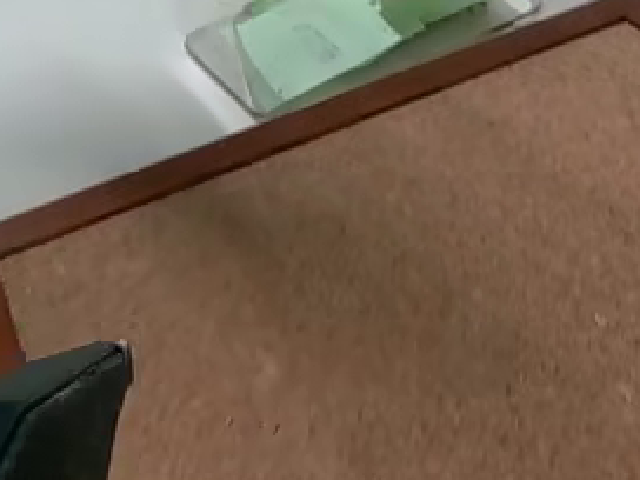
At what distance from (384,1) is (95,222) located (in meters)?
0.145

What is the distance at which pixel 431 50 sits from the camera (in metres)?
0.381

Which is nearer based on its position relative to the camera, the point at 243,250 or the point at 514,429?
the point at 514,429

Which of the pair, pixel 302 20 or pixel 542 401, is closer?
pixel 542 401

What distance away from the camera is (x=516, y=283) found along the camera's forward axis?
0.270 m

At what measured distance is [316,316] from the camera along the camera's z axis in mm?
271

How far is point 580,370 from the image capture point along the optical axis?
24.3 centimetres

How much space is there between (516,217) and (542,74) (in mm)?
85

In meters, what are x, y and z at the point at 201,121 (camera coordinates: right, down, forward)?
(-0.044, -0.045, 0.355)

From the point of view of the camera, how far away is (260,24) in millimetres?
344

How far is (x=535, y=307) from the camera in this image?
0.262 metres

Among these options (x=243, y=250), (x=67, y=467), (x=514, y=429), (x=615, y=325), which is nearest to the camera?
(x=67, y=467)

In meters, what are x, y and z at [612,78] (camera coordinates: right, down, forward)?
(0.109, -0.060, 0.342)

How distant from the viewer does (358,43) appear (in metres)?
0.371

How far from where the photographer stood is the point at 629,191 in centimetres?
29.3

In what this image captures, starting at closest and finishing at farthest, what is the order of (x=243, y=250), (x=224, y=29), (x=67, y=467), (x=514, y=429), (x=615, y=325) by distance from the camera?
(x=67, y=467) < (x=514, y=429) < (x=615, y=325) < (x=243, y=250) < (x=224, y=29)

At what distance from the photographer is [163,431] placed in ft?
0.809

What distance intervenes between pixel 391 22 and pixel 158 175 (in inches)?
4.61

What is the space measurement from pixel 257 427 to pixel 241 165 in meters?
0.117

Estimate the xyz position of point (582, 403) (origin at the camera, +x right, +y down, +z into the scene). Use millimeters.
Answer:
(68, 42, 235)

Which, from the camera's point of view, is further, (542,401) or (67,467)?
(542,401)

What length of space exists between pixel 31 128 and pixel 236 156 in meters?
0.088

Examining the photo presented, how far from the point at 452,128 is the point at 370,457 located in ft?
0.471
